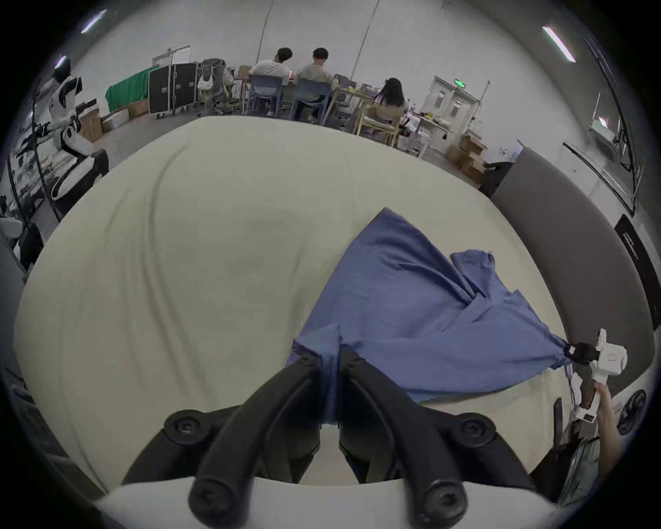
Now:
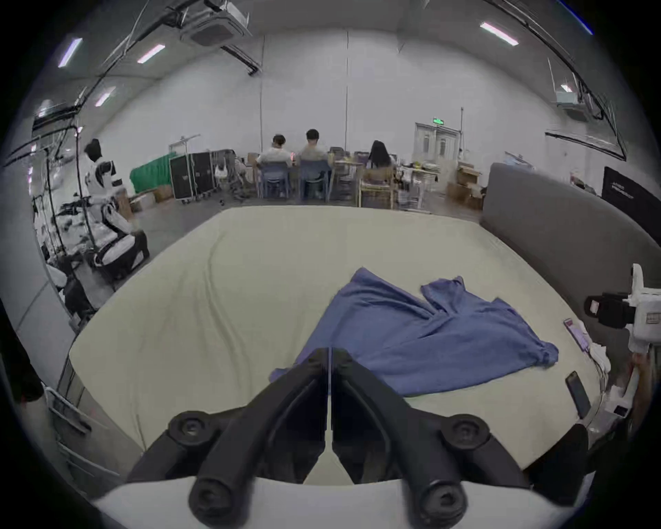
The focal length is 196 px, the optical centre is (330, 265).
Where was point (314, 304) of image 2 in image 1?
[314, 270]
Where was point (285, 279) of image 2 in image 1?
[265, 215]
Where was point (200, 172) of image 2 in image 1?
[182, 83]
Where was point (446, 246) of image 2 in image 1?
[467, 213]
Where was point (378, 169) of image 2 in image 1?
[387, 107]
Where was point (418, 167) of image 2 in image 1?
[429, 118]
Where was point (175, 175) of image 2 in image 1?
[153, 88]
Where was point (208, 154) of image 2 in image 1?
[194, 65]
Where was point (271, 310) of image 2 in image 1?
[239, 275]
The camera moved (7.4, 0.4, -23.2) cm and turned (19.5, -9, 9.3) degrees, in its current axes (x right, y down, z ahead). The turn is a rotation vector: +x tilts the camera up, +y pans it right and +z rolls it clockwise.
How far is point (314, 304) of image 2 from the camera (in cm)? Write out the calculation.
Same point in image 1: (314, 270)
Lens distortion: small
Without the rotation = (314, 270) rotated by (-19.5, 9, -9.3) degrees = (352, 340)
Disparity in x = 352 − 314 = 38 px
Pixels from centre = 352 − 330 = 22 px
Depth = (focal length × move right − pixels from centre × move ahead) / disparity = (196 × 7.4 − 22 × (-23.2)) / 38 = (1450.4 − (-510.4)) / 38 = 1960.8 / 38 = 51.6 cm
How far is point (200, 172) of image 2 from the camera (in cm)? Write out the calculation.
Same point in image 1: (182, 83)
Lens distortion: too large to triangulate
Depth ≈ 407.0 cm
